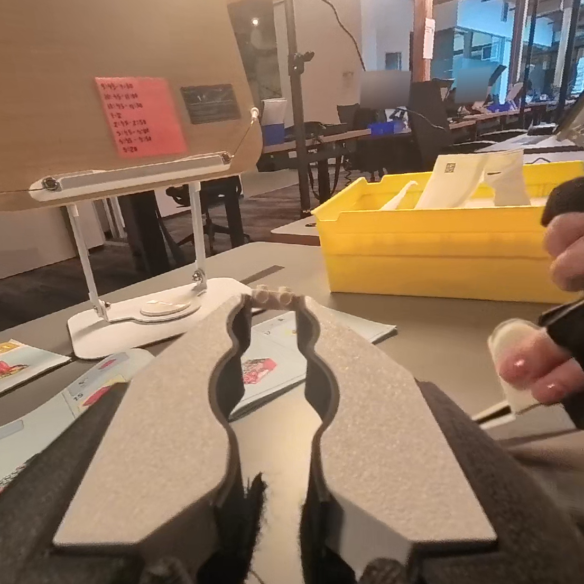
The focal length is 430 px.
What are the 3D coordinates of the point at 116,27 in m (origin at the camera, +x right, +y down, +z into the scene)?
(-0.180, -0.264, 0.467)

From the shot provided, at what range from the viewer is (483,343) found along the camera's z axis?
0.377 meters

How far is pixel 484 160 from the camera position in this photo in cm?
51.8

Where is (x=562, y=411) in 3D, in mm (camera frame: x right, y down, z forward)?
(129, 59, 200)

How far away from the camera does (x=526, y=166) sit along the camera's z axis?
57.8cm

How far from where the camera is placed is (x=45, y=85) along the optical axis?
0.419 m

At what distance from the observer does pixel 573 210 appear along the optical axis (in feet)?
0.713

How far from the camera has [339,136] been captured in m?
2.844

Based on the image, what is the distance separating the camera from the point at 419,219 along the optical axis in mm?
453

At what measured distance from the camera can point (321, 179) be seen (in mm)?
3358

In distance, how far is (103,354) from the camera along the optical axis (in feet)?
1.389

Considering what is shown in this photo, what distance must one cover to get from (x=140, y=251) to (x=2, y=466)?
298.9 centimetres

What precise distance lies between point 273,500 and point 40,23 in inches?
18.50

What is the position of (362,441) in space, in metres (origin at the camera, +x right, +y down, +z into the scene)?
(0.013, 0.029, 0.078)
